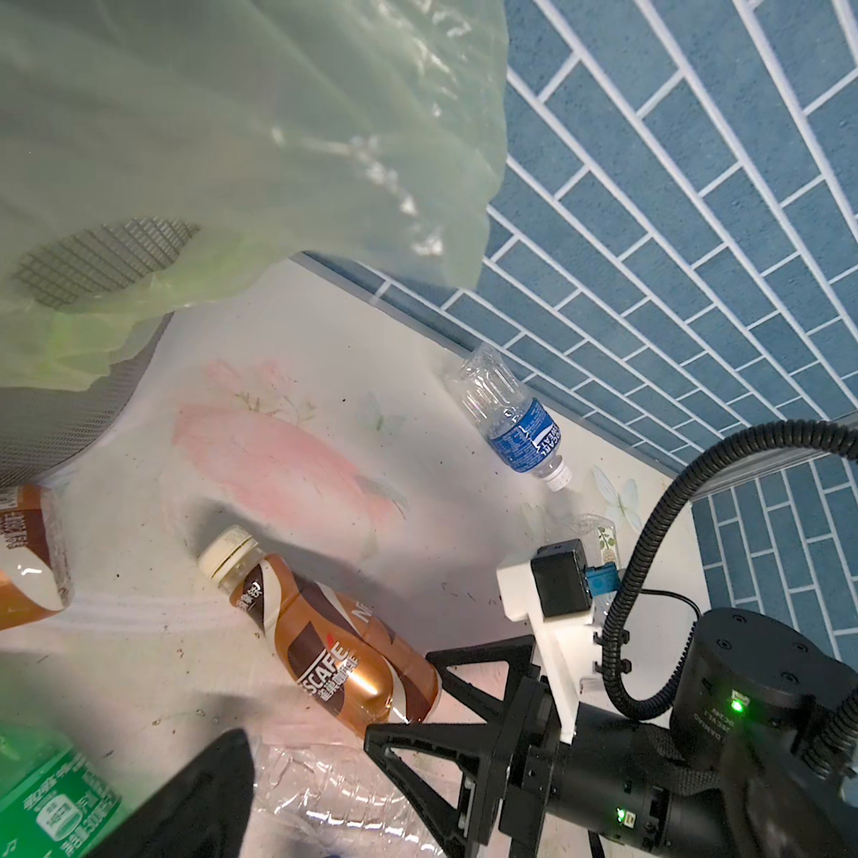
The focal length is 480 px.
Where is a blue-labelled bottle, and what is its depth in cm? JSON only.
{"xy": [506, 412], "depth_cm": 48.5}
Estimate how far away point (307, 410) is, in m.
0.390
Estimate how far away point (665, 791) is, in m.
0.219
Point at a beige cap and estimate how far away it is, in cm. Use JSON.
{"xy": [225, 552], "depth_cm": 28.8}
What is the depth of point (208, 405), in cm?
34.0
